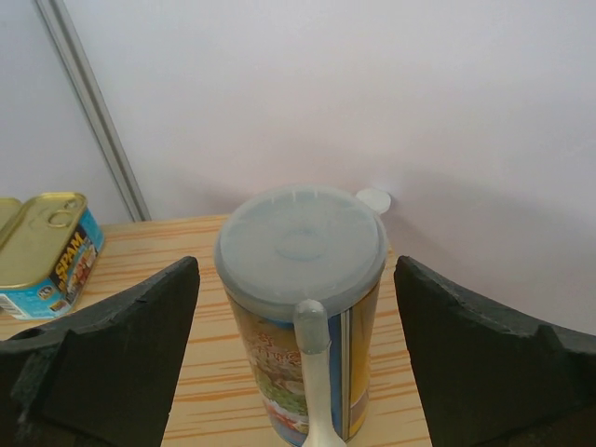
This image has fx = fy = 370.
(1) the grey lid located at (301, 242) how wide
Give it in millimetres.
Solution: 62
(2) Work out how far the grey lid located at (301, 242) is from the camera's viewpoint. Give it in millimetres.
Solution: 132
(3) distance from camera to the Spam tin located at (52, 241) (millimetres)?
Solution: 281
